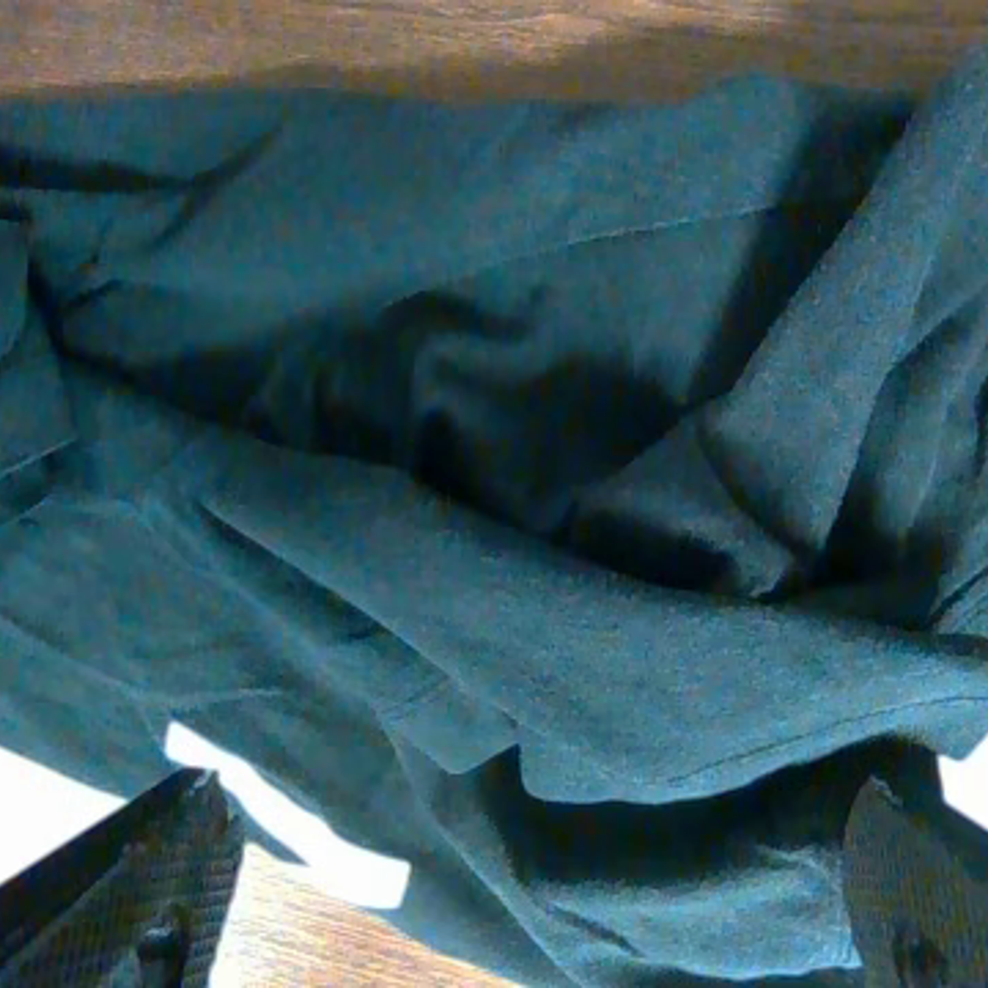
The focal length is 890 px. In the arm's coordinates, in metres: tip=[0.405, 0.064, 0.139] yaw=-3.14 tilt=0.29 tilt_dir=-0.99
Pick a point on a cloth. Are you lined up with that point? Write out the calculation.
Cloth: pixel (525, 454)
Where the gripper would land: (609, 592)
Error right in the image ~ -0.023 m
Error up in the image ~ 0.023 m
Image right, in the arm's axes = (cos(yaw), sin(yaw)) = (cos(-3.14), sin(-3.14)) = (-1.000, -0.002)
Image up, in the arm's axes = (-sin(yaw), cos(yaw)) = (0.002, -1.000)
Move = error right * image right + error up * image up = -0.023 * (-1.000, -0.002) + 0.023 * (0.002, -1.000) = (0.023, -0.023) m
New position = tip + move = (0.405, 0.064) + (0.023, -0.023) = (0.428, 0.041) m
Distance to move = sqrt(0.023**2 + (-0.023)**2) = 0.033 m
Lined up (within 0.02 m)? 0.033 >= 0.02, so no
